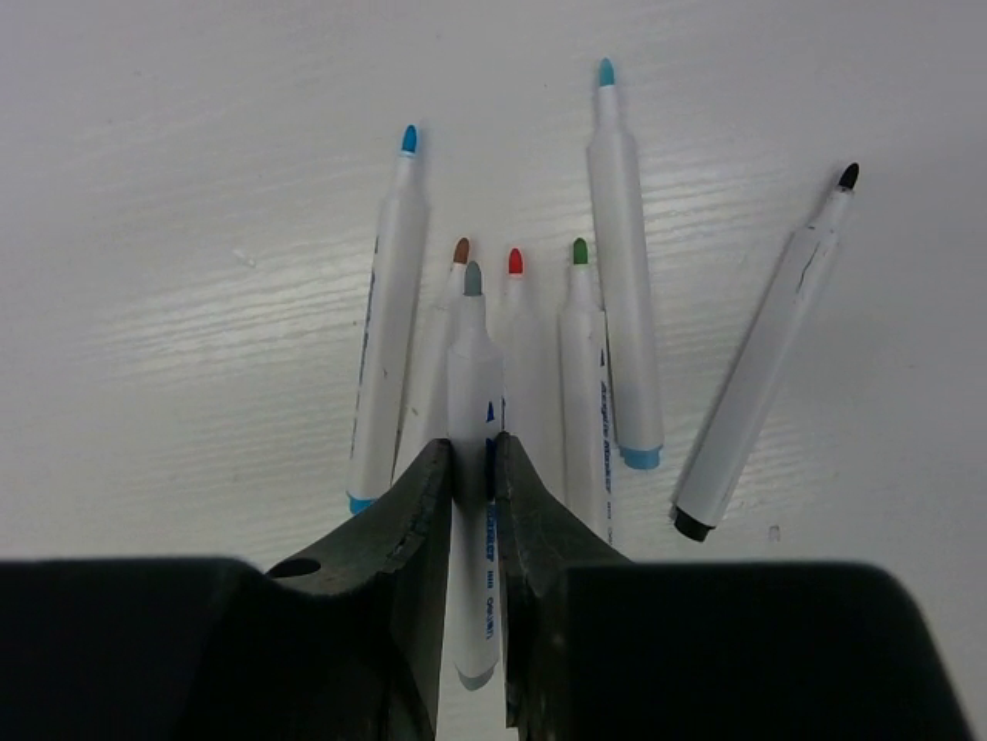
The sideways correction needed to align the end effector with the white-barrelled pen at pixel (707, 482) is 6.6 cm right.
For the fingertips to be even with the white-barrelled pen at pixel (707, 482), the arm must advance 0.8 cm.
